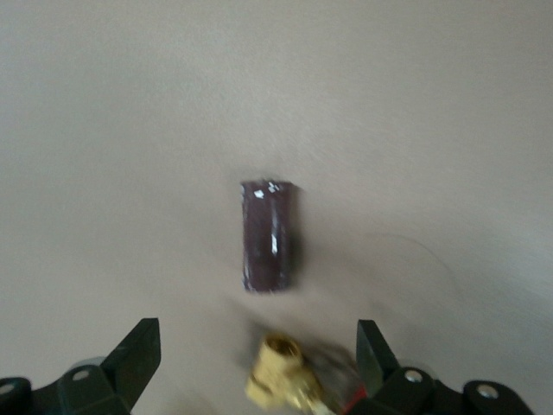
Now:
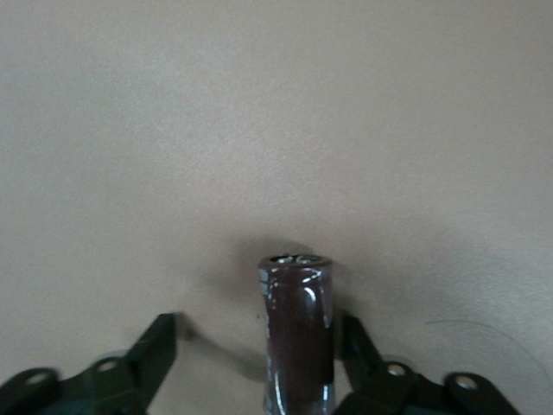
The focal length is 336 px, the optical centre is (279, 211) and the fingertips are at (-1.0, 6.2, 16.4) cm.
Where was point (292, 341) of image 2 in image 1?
[258, 234]
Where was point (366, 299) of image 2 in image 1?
[322, 215]
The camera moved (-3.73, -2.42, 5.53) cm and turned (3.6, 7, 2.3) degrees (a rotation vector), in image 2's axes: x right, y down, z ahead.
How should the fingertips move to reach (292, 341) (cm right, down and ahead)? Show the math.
Same point in image 1: (258, 234)
Lens distortion: small
With the camera's turn undone = (258, 234) rotated by (-3.6, -7, -2.3) degrees = (217, 258)
Disparity in y = 258 - 341 = -83 px
Pixels from centre = 258 - 211 = 47 px
Depth = (focal length × move down - pixels from centre × move ahead) / disparity = (336 × (-2.42) - 47 × 5.53) / (-83) = (-813.12 - 259.91) / (-83) = -1073.03 / (-83) = 12.9 cm
Right of the camera = (x - centre x) × depth / focal length = (292 - 279) × 12.9 / 336 = 0.5 cm
Down from the camera = (y - centre y) × depth / focal length = (341 - 211) × 12.9 / 336 = 5.0 cm
From the fingertips = (right, down, depth) - fingertips = (0.5, 5.0, 12.9) - (-1.0, 6.2, 16.4) = (1.5, -1.2, -3.5) cm
Is that point where the fingertips would close? maybe
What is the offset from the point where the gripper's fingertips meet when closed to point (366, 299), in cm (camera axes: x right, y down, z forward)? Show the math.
Same point in image 1: (322, 215)
Lens distortion: small
With the camera's turn undone = (322, 215) rotated by (-3.6, -7, -2.3) degrees = (281, 235)
Disparity in x = 281 - 366 = -85 px
Pixels from centre = 281 - 279 = 2 px
Depth = (focal length × move right - pixels from centre × move ahead) / disparity = (336 × (-3.73) - 2 × 5.53) / (-85) = (-1253.28 - 11.06) / (-85) = -1264.34 / (-85) = 14.9 cm
Right of the camera = (x - centre x) × depth / focal length = (366 - 279) × 14.9 / 336 = 3.9 cm
Down from the camera = (y - centre y) × depth / focal length = (299 - 211) × 14.9 / 336 = 3.9 cm
From the fingertips = (right, down, depth) - fingertips = (3.9, 3.9, 14.9) - (-1.0, 6.2, 16.4) = (4.9, -2.3, -1.5) cm
Is that point where the fingertips would close? no
